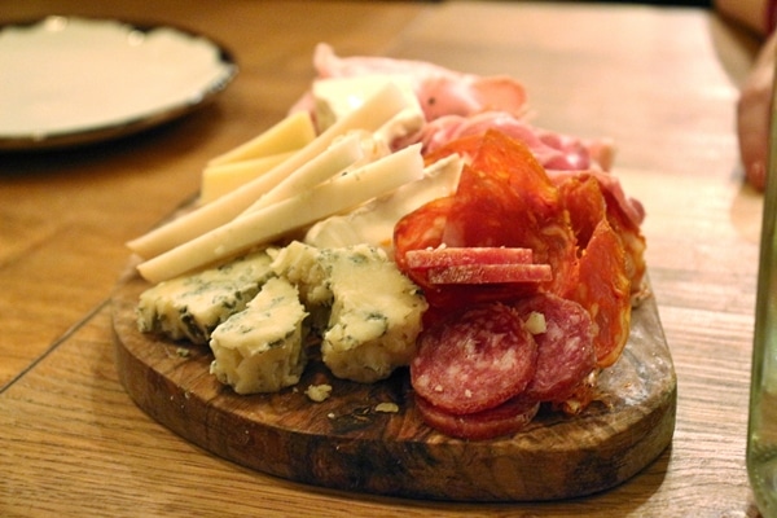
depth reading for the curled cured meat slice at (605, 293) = 52 centimeters
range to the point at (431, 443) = 48 centimeters
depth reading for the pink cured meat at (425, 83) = 69 centimeters
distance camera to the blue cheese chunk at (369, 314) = 50 centimeters
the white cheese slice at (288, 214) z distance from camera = 55 centimeters
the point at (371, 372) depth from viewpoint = 52 centimeters
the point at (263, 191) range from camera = 58 centimeters
